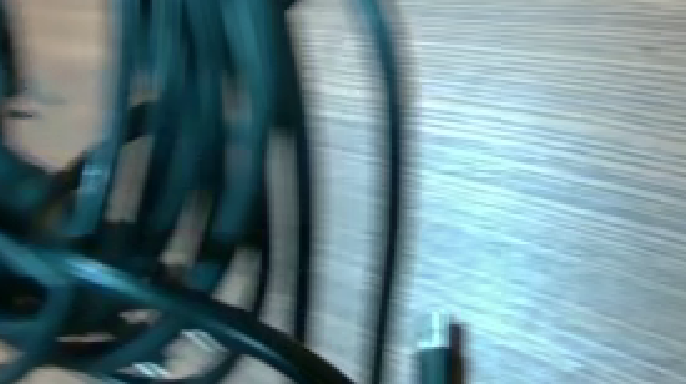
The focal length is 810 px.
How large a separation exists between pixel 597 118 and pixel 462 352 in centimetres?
9.1

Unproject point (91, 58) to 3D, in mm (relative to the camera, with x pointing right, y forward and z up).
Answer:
(-155, 519, 83)

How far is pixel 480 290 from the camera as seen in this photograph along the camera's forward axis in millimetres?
269

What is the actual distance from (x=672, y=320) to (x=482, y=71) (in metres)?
0.126

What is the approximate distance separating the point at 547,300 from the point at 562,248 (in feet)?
0.058

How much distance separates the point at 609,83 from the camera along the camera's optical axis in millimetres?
270

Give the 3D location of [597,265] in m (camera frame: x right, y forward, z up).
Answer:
(0.079, 0.246, -0.023)

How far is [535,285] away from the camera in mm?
256

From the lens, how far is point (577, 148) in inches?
10.54

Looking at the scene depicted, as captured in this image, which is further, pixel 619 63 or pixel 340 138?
pixel 340 138

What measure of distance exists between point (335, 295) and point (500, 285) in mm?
71

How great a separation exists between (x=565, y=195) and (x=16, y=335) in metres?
0.189

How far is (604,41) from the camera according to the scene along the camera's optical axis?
278mm

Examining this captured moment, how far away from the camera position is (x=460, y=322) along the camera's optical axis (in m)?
0.269

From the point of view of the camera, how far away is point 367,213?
0.316 m

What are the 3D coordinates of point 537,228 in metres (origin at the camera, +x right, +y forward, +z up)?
(0.065, 0.265, -0.012)

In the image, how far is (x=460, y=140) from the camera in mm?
301

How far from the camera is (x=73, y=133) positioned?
49.3 centimetres
